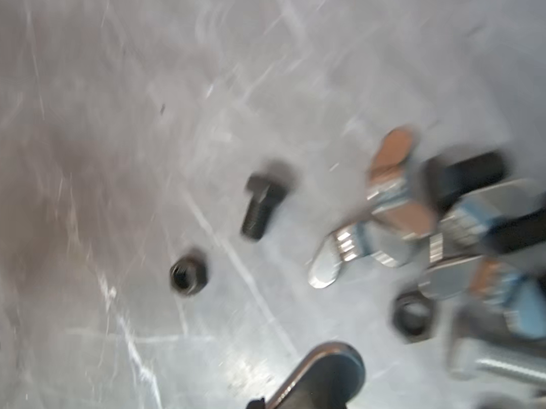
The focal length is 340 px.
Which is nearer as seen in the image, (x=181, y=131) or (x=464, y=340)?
(x=464, y=340)

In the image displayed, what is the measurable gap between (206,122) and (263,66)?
0.05m

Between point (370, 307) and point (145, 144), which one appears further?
point (145, 144)

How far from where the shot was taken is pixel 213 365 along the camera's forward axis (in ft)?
0.70

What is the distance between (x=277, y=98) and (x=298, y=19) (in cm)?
4.5

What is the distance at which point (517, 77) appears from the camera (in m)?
0.15

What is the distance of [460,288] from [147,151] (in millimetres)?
215

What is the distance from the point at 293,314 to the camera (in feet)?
0.63

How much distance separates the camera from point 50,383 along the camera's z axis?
276 millimetres

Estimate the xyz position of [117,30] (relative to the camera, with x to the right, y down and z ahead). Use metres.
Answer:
(-0.117, -0.124, 0.277)

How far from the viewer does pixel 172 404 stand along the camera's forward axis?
8.80 inches

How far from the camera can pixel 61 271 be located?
281mm

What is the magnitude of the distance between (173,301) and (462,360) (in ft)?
0.57

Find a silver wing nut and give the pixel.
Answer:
(334, 365)

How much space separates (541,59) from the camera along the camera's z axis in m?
0.15

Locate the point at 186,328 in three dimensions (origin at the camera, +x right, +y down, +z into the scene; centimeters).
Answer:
(-5.6, 7.7, 22.4)

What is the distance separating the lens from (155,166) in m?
0.25

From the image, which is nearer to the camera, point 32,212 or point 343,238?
point 343,238
